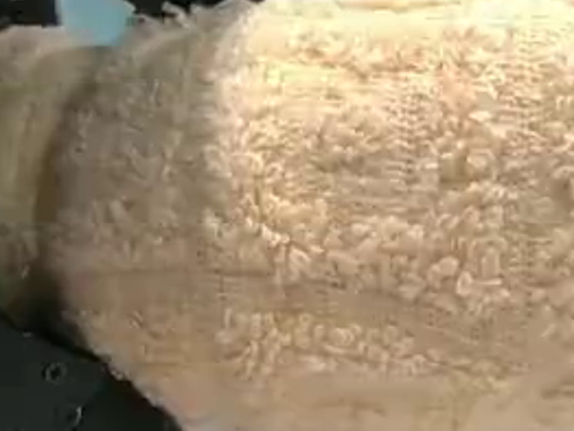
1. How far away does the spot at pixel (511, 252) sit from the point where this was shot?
3.7 in
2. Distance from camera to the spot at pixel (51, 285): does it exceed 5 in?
nope
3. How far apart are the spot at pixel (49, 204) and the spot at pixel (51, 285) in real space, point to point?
0.4 in
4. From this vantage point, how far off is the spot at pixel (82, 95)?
4.2 in
